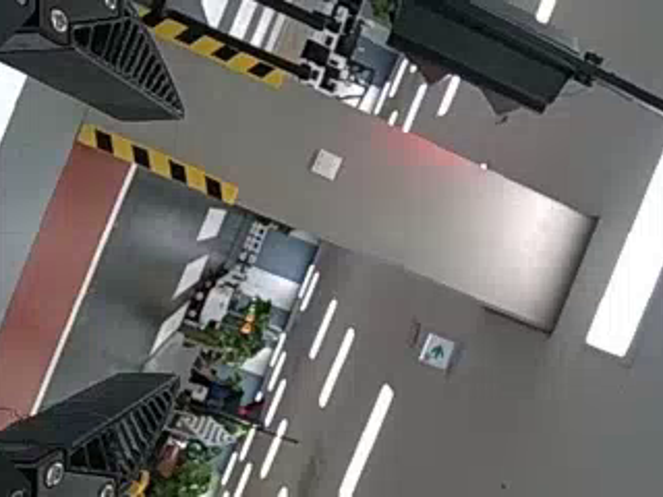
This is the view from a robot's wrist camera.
Would you say the spot at pixel (402, 201) sits under 20 ft away from the camera? -> yes
distance from the spot at pixel (73, 247) to the spot at pixel (19, 322)? Roughly is fine. -> 2 ft
camera to the spot at pixel (506, 255) distance pls
Roughly is fine. -> 8 ft
Let me know whether the spot at pixel (473, 203) is farther from the camera than 11 ft. -> no
please estimate depth for the spot at pixel (19, 322)
Roughly is fine. -> 9 ft
depth of the spot at pixel (73, 247)
Roughly is fine. -> 9 ft
Estimate depth: the spot at pixel (392, 466). Roughly is fine. -> 12 ft
I'd like the distance from the camera to the spot at pixel (185, 464). Roughly is fine. -> 24 ft
